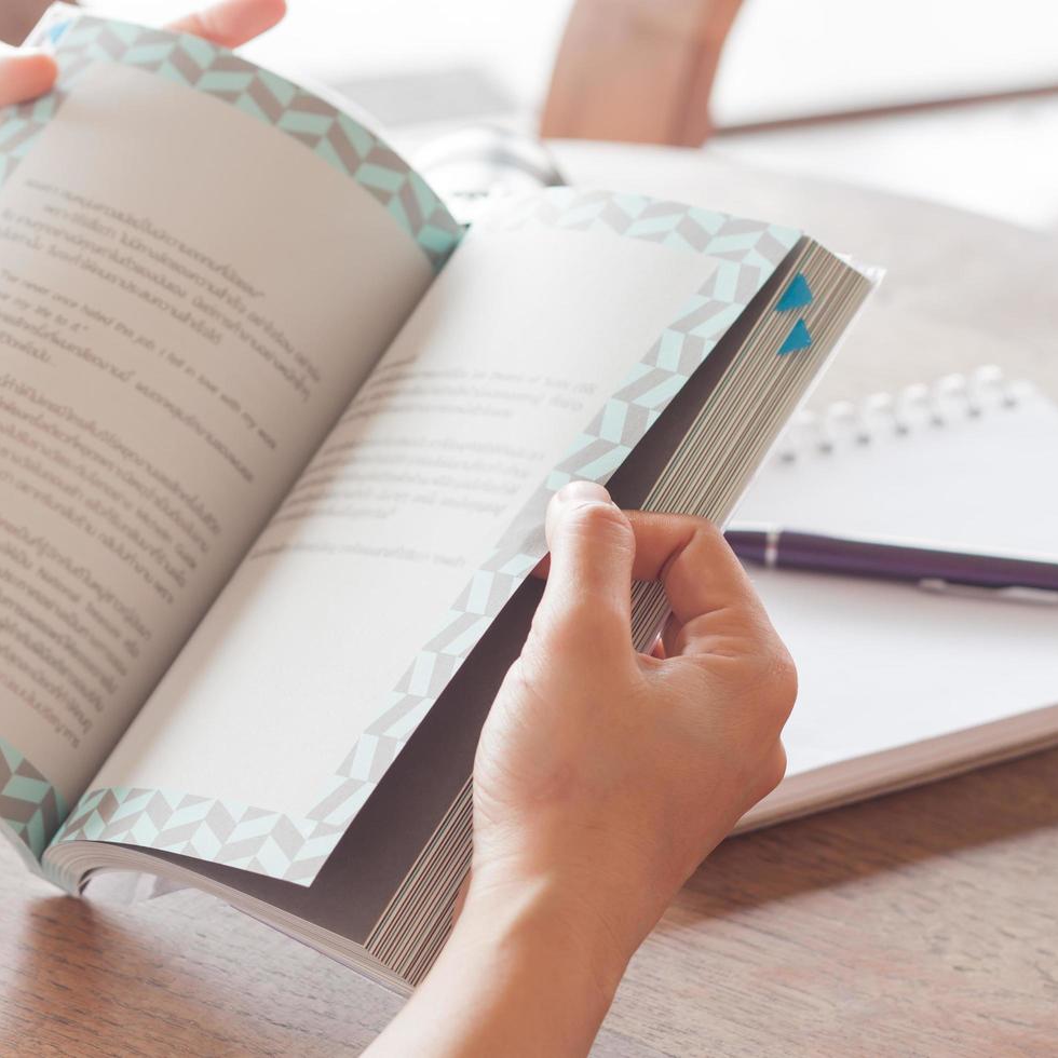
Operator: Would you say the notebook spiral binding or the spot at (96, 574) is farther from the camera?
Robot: the notebook spiral binding
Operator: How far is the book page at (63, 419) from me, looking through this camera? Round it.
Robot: ~19in
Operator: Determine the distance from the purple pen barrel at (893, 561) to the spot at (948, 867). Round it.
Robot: ~4in
